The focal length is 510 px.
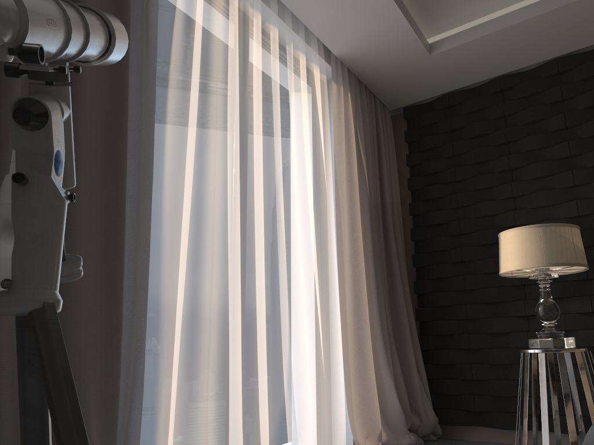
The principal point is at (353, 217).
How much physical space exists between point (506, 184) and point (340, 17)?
5.12 feet

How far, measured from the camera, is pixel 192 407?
1892 mm

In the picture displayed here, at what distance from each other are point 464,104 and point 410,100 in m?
0.43

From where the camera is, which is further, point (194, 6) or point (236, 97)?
point (236, 97)

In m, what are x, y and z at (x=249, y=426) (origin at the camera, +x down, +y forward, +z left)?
(0.88, 2.14, 0.44)

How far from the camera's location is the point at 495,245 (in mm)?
3504

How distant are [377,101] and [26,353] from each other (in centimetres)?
342

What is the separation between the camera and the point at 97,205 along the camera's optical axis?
1485mm

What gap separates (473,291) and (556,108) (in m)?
1.36

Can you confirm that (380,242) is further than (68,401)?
Yes

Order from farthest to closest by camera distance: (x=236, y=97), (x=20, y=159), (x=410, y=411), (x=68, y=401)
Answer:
(x=410, y=411)
(x=236, y=97)
(x=20, y=159)
(x=68, y=401)

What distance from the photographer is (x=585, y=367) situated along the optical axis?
8.96 ft

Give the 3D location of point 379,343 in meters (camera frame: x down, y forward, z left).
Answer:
(0.77, 3.10, -0.16)

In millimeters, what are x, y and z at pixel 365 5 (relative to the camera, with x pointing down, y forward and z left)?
(-1187, 2854, -69)

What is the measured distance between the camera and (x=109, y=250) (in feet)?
4.83

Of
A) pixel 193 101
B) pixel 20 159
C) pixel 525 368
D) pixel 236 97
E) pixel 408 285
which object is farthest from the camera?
pixel 408 285

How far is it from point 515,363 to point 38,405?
2988mm

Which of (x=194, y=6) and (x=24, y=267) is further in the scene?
(x=194, y=6)

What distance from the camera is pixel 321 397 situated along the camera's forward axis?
2.70 m

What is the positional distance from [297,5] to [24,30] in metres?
2.42

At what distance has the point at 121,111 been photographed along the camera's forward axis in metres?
1.60

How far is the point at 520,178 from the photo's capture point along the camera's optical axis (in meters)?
3.48

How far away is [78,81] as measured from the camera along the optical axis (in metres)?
1.49
